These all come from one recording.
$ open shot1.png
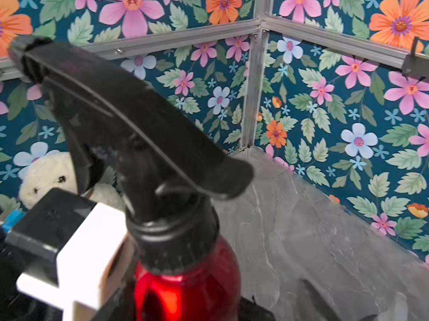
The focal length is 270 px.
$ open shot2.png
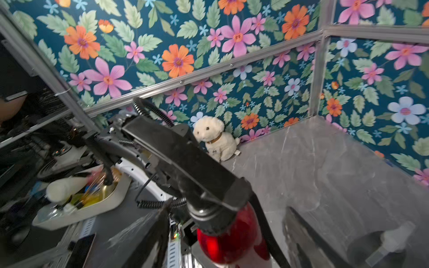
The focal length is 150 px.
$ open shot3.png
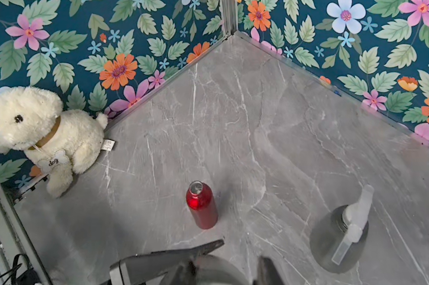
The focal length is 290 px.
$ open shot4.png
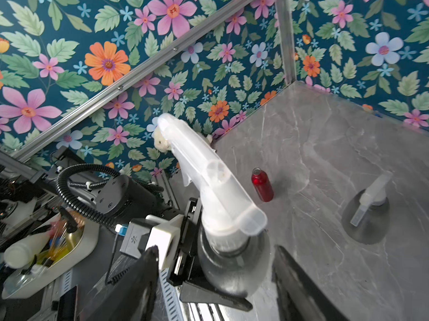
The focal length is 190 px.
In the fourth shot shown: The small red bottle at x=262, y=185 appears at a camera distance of 51.9cm.
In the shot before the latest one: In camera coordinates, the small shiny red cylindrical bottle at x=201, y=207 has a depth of 50.2cm.
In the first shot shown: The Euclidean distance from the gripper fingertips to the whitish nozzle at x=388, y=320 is 39.5cm.
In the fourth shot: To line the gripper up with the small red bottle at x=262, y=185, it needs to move 14.4cm to the right.
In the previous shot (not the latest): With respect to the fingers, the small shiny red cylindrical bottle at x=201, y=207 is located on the left.
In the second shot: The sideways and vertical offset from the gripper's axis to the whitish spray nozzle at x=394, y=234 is 30.7cm to the right and 18.7cm down.
